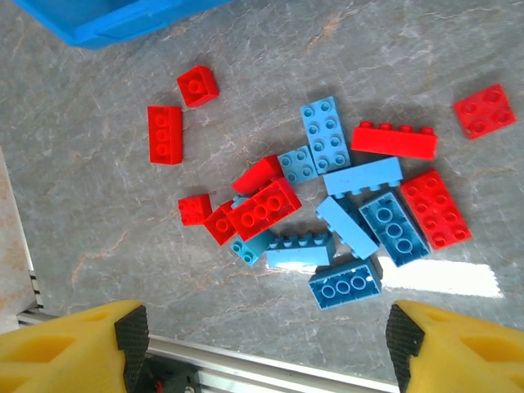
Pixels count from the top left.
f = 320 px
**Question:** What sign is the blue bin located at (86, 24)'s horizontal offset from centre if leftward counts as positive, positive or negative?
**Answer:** positive

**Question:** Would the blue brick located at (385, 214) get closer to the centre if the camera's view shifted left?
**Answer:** no

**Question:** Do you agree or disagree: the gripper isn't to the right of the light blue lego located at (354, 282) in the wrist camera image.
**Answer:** agree

